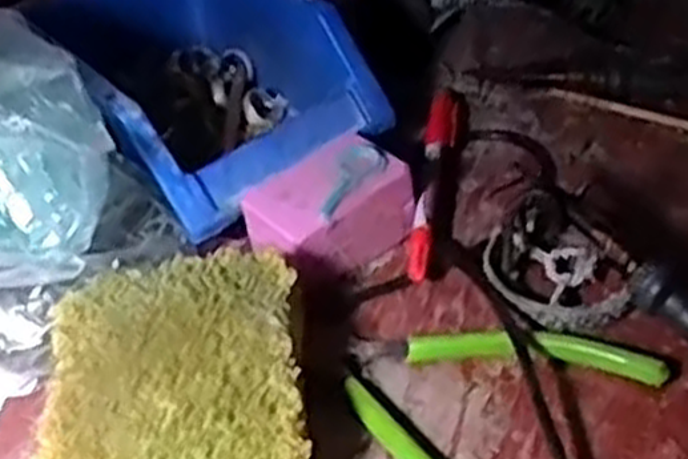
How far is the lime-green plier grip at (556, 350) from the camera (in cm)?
41.1
